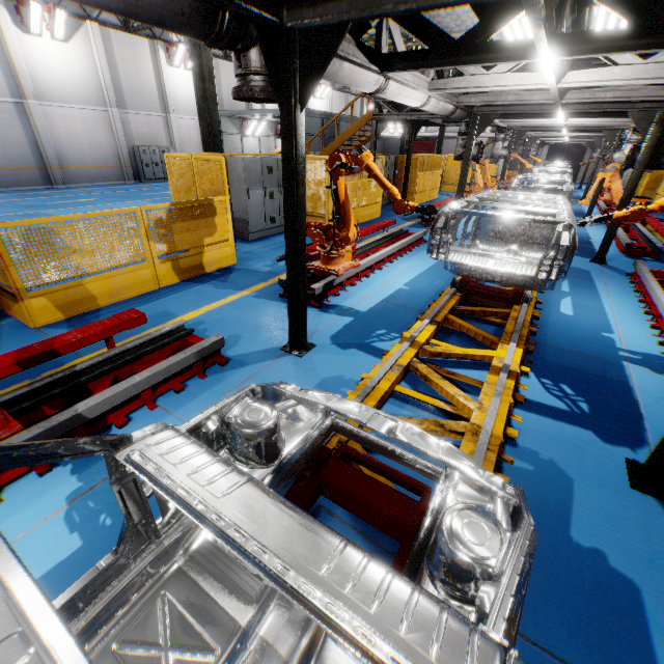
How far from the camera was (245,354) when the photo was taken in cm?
451

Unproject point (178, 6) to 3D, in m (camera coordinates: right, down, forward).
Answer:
(-1.09, -2.32, 2.37)

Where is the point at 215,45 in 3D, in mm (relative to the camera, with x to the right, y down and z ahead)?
(-1003, -2466, 2854)

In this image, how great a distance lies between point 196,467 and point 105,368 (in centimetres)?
293

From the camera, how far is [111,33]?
19094mm

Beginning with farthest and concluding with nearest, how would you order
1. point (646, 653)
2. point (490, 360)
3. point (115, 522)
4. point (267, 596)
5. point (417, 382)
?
point (490, 360)
point (417, 382)
point (115, 522)
point (646, 653)
point (267, 596)

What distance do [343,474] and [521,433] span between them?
2079 mm

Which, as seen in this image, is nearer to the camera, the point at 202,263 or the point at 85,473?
the point at 85,473

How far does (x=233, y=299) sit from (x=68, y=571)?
176 inches

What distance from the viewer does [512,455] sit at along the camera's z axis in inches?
123

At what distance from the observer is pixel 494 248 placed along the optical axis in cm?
789

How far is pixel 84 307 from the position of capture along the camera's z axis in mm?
5449

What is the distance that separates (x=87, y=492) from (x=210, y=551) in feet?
4.73

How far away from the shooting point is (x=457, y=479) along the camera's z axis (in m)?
2.03

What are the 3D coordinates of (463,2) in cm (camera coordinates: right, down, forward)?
(91, -229, 230)

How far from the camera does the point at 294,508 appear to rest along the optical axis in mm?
1298

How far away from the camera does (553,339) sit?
201 inches

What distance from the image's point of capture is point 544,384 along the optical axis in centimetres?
411

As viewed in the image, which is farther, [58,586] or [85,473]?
[85,473]

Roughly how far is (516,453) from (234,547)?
2.96 meters

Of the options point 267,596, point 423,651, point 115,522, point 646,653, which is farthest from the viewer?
point 115,522

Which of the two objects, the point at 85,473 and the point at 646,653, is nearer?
the point at 646,653

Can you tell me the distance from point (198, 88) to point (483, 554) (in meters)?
11.6
